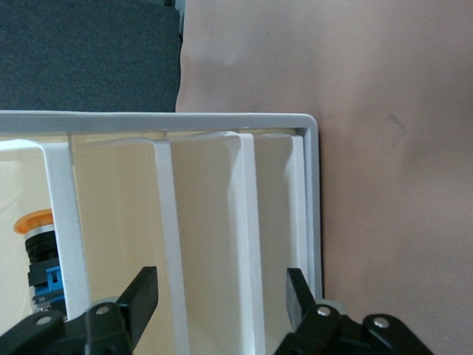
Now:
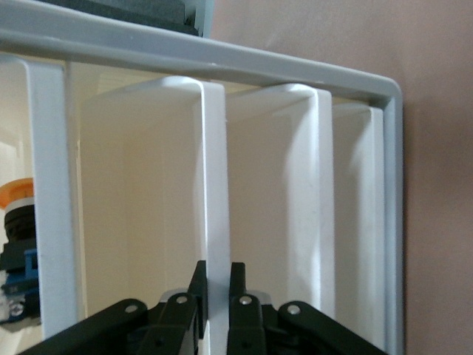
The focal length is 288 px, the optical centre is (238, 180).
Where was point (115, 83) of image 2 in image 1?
[101, 141]
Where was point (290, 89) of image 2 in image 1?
[224, 134]
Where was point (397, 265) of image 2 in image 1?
[316, 249]
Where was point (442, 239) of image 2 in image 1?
[342, 230]
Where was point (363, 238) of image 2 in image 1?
[292, 230]
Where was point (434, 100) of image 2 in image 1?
[337, 130]
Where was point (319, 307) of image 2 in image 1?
[251, 281]
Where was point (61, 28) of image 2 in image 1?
[66, 125]
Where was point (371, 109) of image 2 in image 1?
[293, 137]
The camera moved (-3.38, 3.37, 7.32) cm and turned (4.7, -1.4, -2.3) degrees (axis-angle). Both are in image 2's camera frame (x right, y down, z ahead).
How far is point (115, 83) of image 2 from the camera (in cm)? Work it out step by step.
In image 1: (101, 141)
Lens distortion: small
Corrected for the turn = (101, 141) rotated by (-4.7, 1.4, 2.3) degrees = (112, 160)
Parallax in y = 160 - 83 = 77 px
Pixels from centre = 160 - 180 = -20 px
Depth = (focal length * move down - pixels from centre * move ahead) / parallax = (288 * 3.37 - (-20) * 7.32) / 77 = (970.56 - (-146.4)) / 77 = 1116.96 / 77 = 14.5 cm
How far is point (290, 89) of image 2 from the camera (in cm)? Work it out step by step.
In image 1: (224, 134)
Lens distortion: small
Corrected for the turn = (224, 134) rotated by (-4.7, 1.4, 2.3) degrees = (233, 158)
Parallax in y = 158 - 89 = 69 px
Pixels from centre = 158 - 180 = -22 px
Depth = (focal length * move down - pixels from centre * move ahead) / parallax = (288 * 3.37 - (-22) * 7.32) / 69 = (970.56 - (-161.04)) / 69 = 1131.6 / 69 = 16.4 cm
